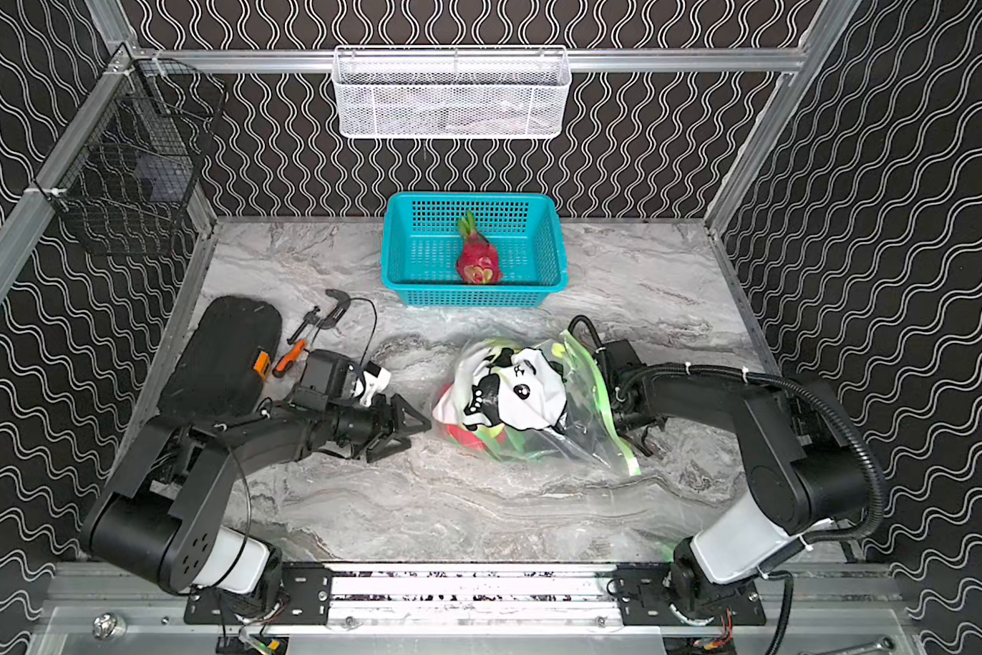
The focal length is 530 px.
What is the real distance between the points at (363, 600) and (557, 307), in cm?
61.8
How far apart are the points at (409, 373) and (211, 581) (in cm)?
49.3
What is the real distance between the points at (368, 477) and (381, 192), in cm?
62.8
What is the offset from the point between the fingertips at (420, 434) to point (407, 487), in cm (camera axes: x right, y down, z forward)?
-2.1, 8.4, -0.5
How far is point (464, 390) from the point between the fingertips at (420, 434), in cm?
10.6
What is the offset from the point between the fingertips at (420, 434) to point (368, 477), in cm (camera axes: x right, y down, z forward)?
-8.4, 7.3, 0.6
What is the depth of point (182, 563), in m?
0.442
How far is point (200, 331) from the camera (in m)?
0.980
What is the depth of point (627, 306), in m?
1.090
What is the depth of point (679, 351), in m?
1.019
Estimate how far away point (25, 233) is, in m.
0.674
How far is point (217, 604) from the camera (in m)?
0.751
